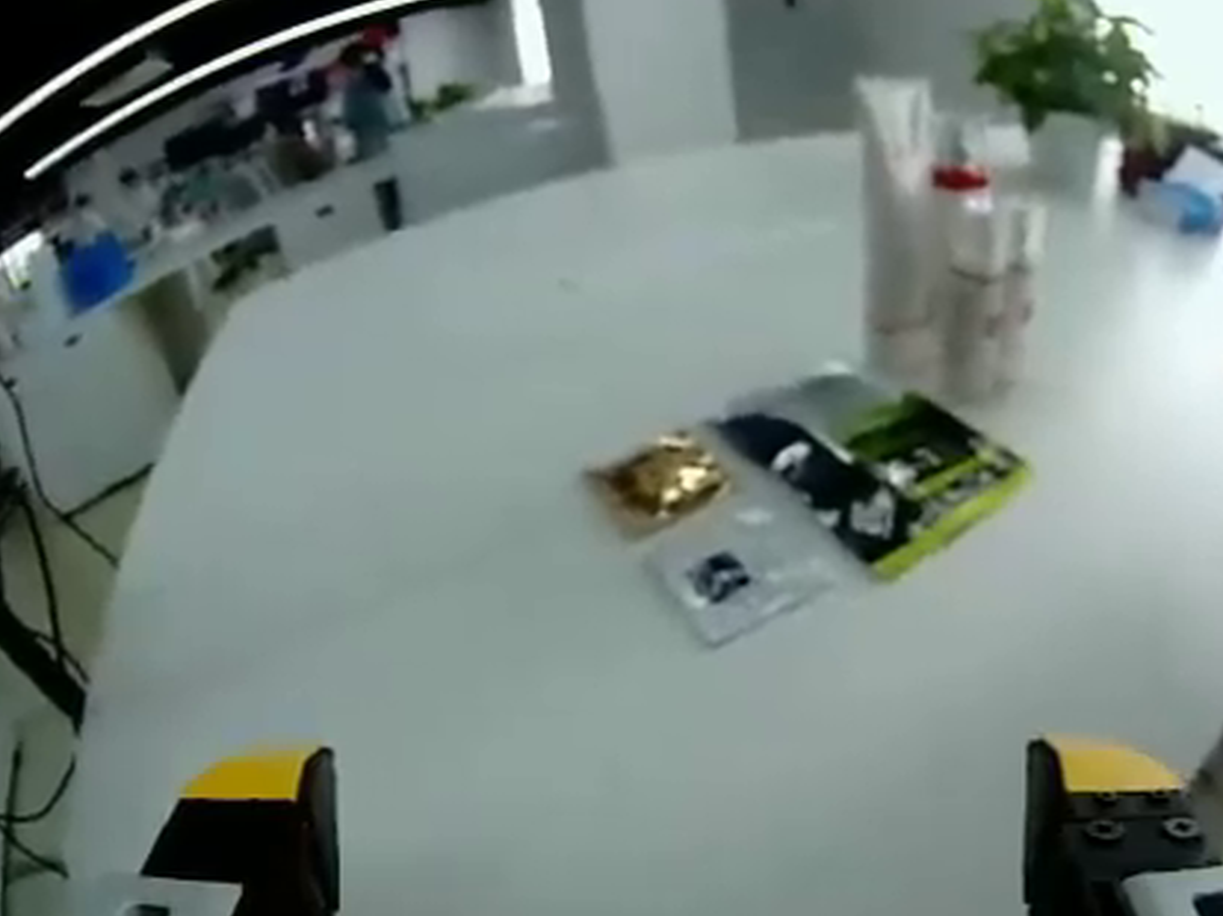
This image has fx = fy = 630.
**Tell me how far into the scene the potted plant at (1067, 66) sits, measured from the camera. Measure in millimeters. Tell me briefly.**
The distance from the camera to the potted plant at (1067, 66) is 657 millimeters.

**Tell me how far into the scene the gold packet at (669, 480) sits, measured from the camera. Measure in millimeters. Tell me briefly.**
The distance from the camera to the gold packet at (669, 480) is 330 millimeters.

**What gripper opening do I need for the gold packet at (669, 480) in millimeters? Tell me briefly.**
To grasp the gold packet at (669, 480), the gripper must open about 65 millimeters.

